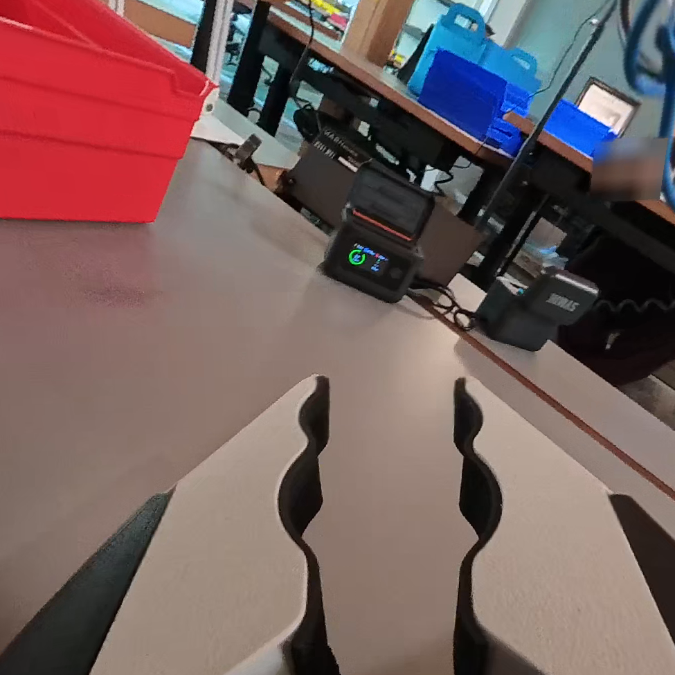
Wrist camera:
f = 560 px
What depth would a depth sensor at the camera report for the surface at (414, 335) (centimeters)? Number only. 47.4
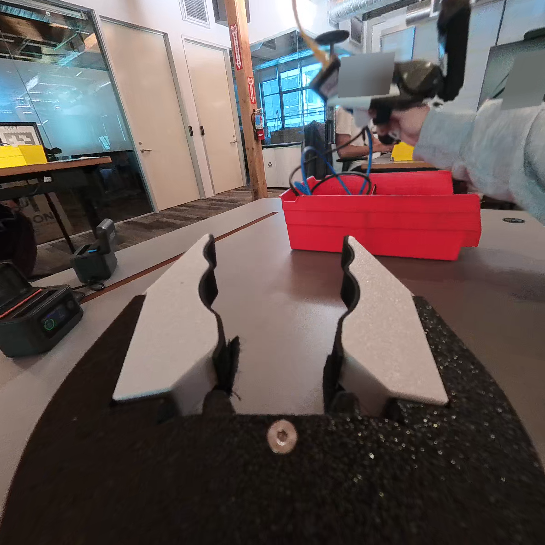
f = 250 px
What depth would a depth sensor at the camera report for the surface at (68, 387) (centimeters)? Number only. 6.4
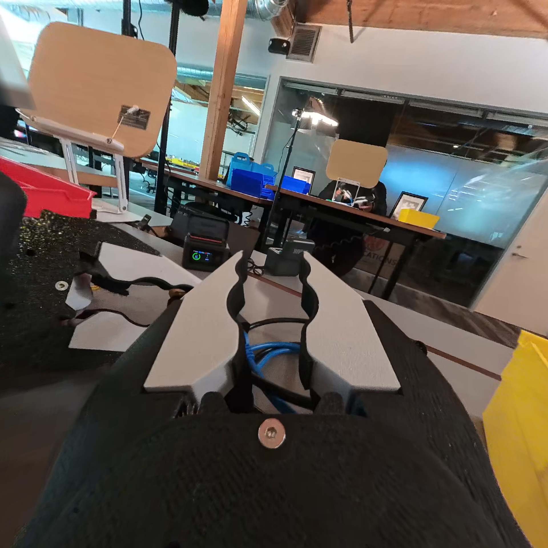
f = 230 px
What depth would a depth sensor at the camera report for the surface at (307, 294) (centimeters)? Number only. 10.6
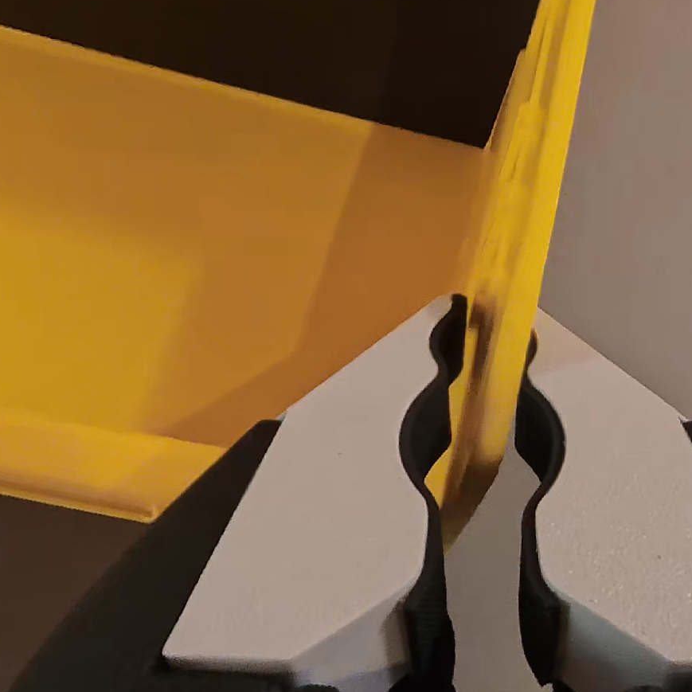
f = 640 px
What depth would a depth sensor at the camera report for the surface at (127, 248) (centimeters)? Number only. 22.5
